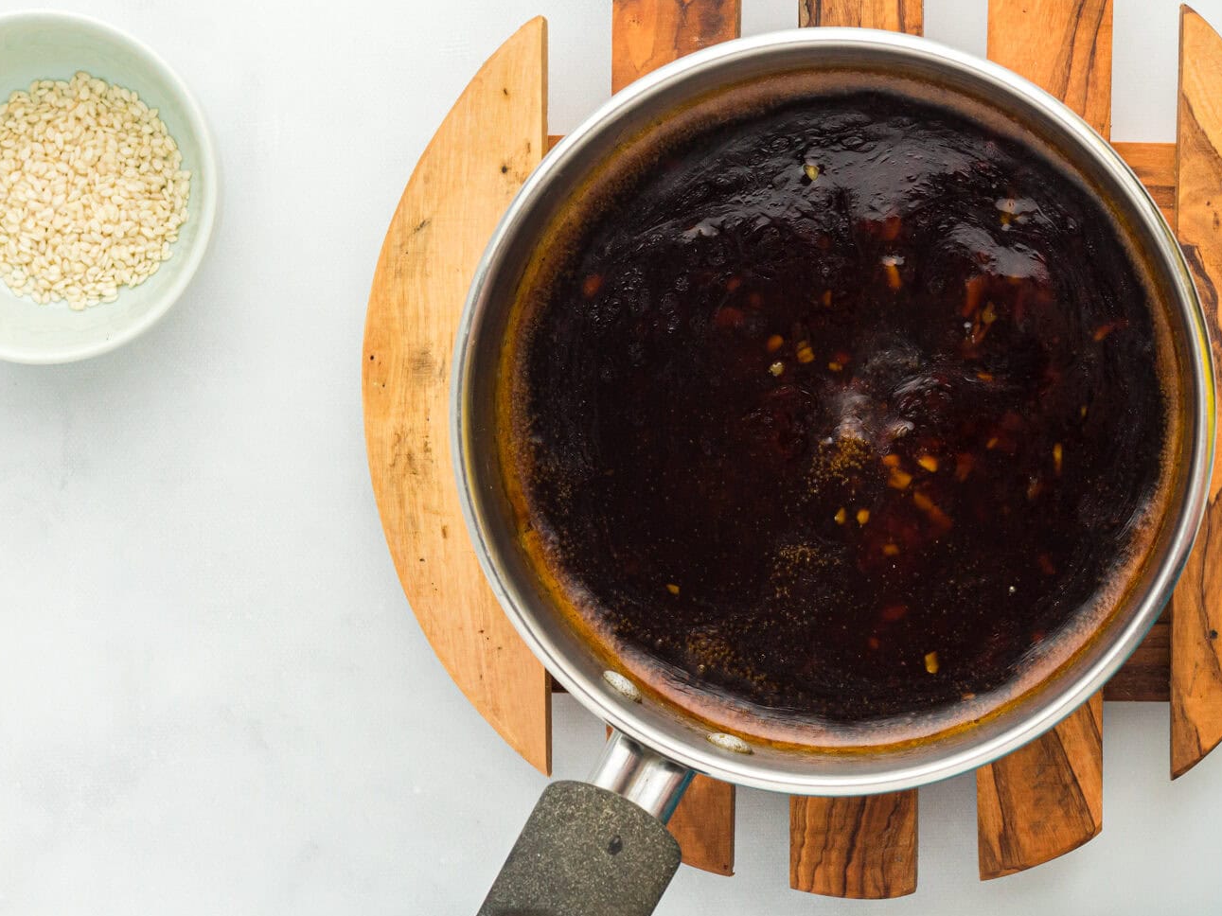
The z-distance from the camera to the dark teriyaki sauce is 12.6 inches.
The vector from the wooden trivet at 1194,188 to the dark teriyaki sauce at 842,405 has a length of 4.0 inches.
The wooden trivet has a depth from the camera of 13.9 inches.
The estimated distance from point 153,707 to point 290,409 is 3.4 inches.
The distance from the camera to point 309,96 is 15.8 inches.
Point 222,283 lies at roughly 15.9 inches from the camera.
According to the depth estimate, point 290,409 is 16.0 inches from the camera.
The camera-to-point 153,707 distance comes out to 16.2 inches.
